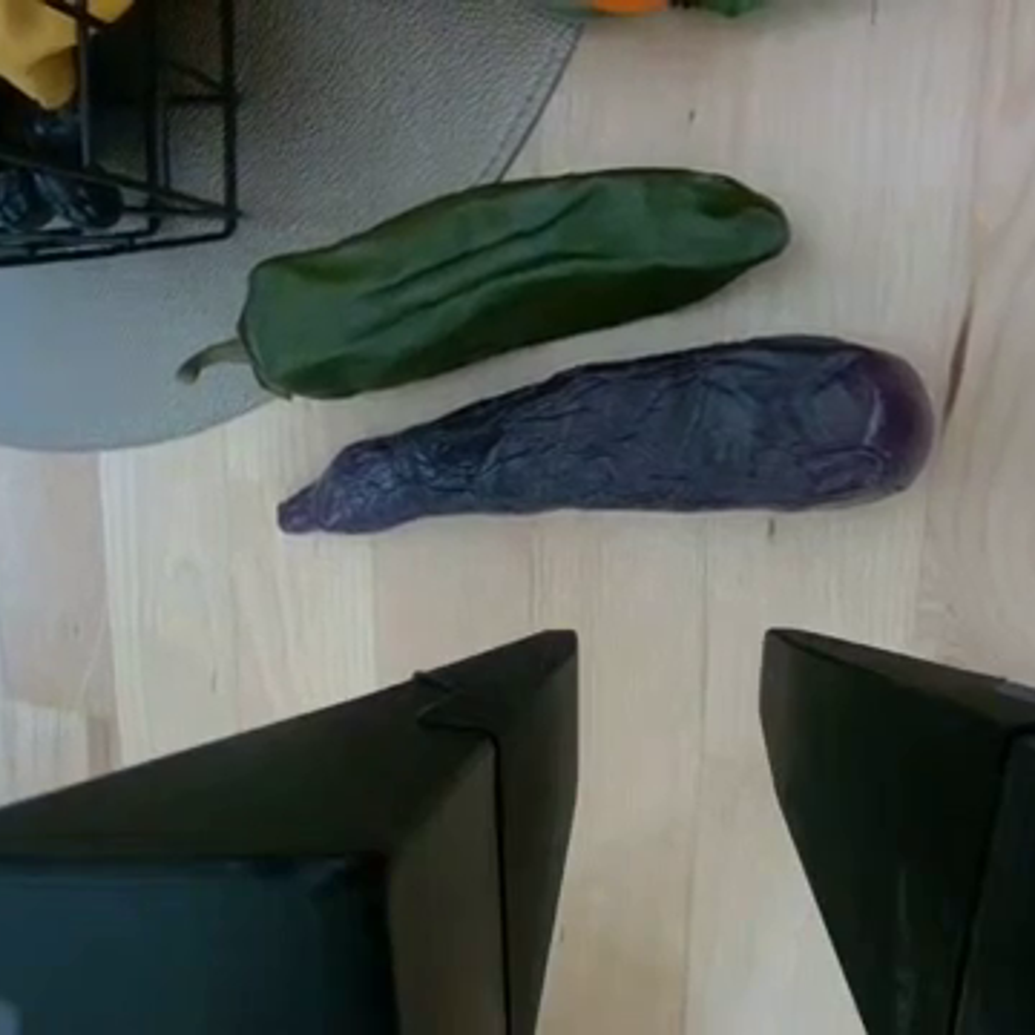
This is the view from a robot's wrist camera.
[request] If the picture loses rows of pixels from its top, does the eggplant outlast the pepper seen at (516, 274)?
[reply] yes
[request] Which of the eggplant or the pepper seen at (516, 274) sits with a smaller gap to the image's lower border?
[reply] the eggplant
